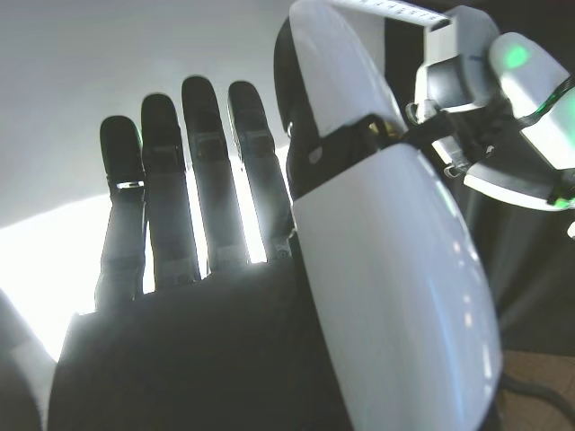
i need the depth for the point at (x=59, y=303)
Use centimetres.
36.7 centimetres

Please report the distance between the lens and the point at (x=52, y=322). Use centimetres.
37.4 centimetres

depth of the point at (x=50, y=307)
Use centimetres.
36.3 centimetres

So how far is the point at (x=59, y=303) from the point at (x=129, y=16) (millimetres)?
357 millimetres

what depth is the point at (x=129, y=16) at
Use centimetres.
27.6 centimetres

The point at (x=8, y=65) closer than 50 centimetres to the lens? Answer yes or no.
yes

